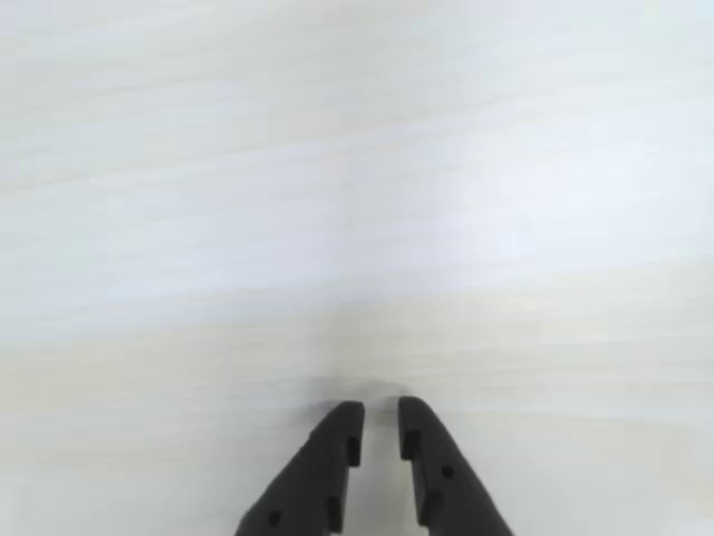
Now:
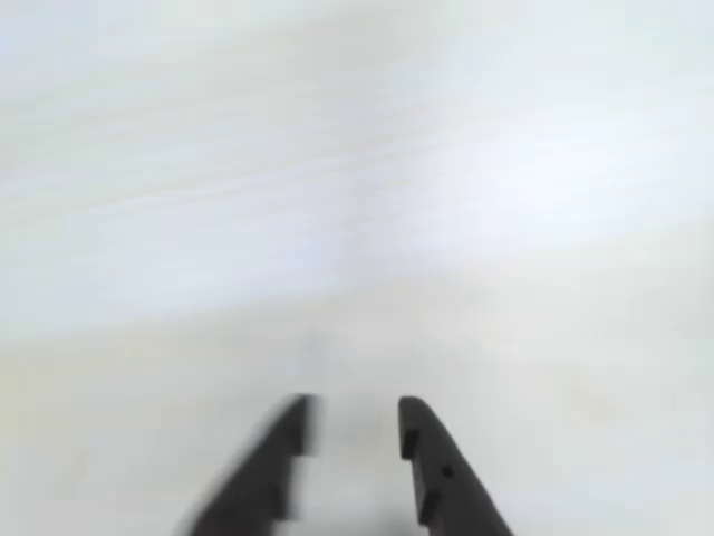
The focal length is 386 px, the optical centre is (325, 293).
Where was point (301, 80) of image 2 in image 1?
[312, 23]
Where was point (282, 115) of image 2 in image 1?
[288, 64]
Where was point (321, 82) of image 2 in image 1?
[336, 24]
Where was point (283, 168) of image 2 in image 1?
[287, 126]
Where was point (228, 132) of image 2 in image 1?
[223, 83]
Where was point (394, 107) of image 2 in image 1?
[423, 54]
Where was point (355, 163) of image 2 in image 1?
[374, 121]
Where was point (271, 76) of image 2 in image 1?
[277, 18]
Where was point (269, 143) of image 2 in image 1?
[271, 97]
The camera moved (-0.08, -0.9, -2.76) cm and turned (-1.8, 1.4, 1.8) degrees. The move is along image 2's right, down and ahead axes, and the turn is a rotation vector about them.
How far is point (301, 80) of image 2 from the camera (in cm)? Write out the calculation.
Same point in image 1: (312, 23)
Lens distortion: small
Corrected for the turn = (312, 23) rotated by (1.8, -1.4, -1.8) degrees = (293, 5)
Parallax in y = 5 - 80 = -75 px
Pixels from centre = 5 - 293 = -288 px
Depth = (focal length · move down - pixels from centre · move ahead) / parallax = (386 · (-0.9) - (-288) · (-2.76)) / (-75) = (-347.4 - 794.88) / (-75) = -1142.28 / (-75) = 15.2 cm
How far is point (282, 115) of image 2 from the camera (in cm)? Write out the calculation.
Same point in image 1: (288, 64)
Lens distortion: small
Corrected for the turn = (288, 64) rotated by (1.8, -1.4, -1.8) degrees = (270, 48)
Parallax in y = 48 - 115 = -67 px
Pixels from centre = 48 - 293 = -245 px
Depth = (focal length · move down - pixels from centre · move ahead) / parallax = (386 · (-0.9) - (-245) · (-2.76)) / (-67) = (-347.4 - 676.2) / (-67) = -1023.6 / (-67) = 15.3 cm
